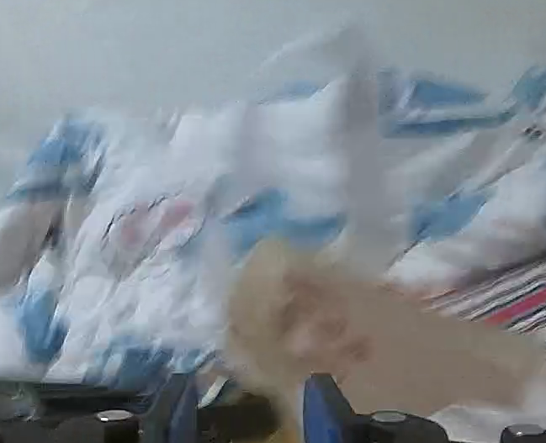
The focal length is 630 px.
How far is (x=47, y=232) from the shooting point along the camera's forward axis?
3.285ft

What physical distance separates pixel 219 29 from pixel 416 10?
46.9 cm

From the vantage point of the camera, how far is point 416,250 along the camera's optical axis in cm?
82.5

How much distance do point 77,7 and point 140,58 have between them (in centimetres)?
23.0

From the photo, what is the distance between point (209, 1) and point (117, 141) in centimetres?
60.7

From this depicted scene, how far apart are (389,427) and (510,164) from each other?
815mm

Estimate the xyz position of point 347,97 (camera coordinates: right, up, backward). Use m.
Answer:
(0.115, 0.193, -0.955)

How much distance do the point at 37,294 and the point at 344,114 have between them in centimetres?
56.2

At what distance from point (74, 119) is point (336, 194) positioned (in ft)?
1.546

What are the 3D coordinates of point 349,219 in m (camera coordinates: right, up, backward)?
(0.109, 0.003, -0.890)

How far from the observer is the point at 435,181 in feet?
2.960

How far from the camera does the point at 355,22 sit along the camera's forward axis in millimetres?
1413

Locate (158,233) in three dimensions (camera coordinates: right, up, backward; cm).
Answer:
(-17.4, -1.7, -94.6)

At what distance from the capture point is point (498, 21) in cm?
135.9

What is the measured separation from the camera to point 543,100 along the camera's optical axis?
1.103 m

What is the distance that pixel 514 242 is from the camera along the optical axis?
2.353 ft

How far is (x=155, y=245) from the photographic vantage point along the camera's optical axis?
3.098 ft

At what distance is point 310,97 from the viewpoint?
3.251 ft
